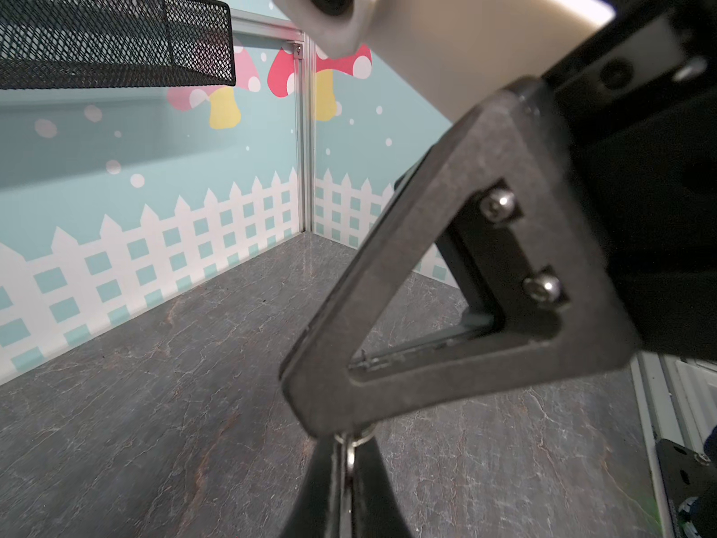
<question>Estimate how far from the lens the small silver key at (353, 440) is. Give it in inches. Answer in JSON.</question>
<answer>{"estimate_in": 3.1}</answer>
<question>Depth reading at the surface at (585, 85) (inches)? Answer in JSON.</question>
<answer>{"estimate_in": 2.7}</answer>
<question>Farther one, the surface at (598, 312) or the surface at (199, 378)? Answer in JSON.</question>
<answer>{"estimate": "surface at (199, 378)"}</answer>
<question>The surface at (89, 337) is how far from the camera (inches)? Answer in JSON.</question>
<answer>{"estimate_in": 19.1}</answer>
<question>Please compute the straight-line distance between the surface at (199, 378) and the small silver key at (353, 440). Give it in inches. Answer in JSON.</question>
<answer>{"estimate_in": 16.1}</answer>
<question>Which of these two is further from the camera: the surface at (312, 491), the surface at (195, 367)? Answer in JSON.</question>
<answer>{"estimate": "surface at (195, 367)"}</answer>
